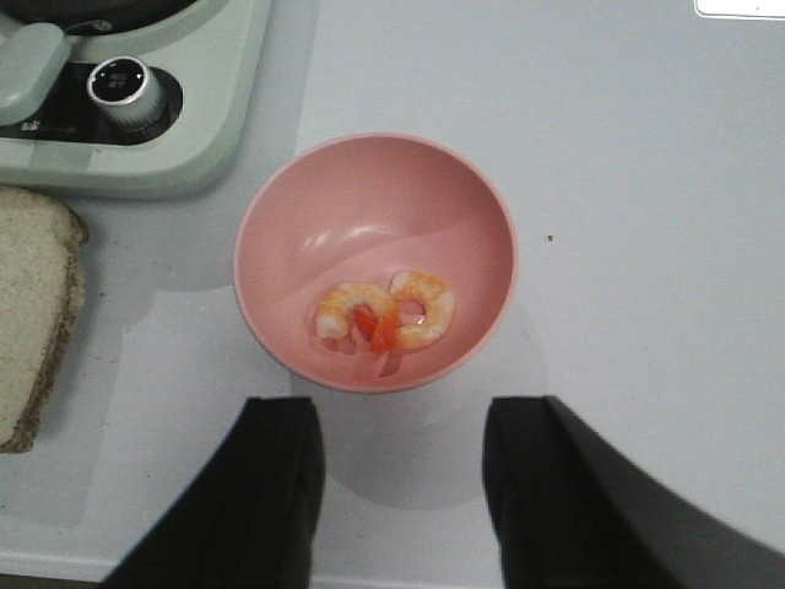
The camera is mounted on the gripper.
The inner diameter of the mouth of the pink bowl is 127 mm.
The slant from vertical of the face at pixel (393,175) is 27 deg.
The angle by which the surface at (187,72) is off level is 2 deg.
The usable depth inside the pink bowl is 50 mm.
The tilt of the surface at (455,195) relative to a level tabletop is 64 deg.
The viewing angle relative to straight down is 21 deg.
